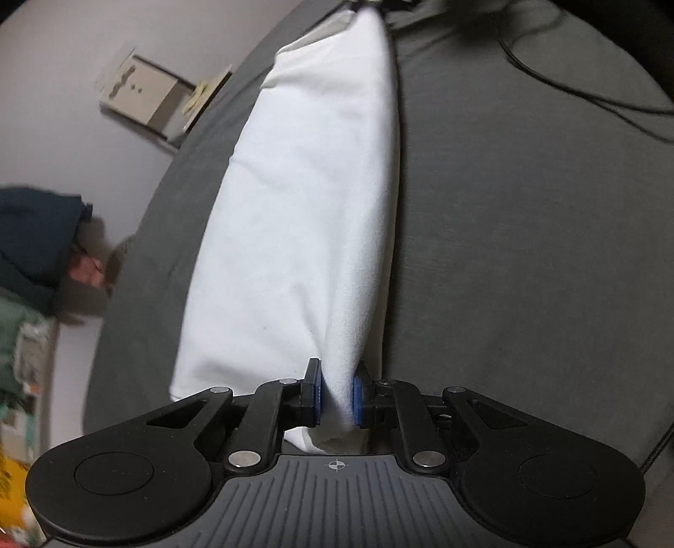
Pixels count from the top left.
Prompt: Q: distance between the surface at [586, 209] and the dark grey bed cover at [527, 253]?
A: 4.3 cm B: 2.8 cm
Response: A

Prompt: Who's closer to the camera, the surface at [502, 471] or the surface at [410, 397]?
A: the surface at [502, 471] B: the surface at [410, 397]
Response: A

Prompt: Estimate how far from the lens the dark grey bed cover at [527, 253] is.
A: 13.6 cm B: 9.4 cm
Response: A

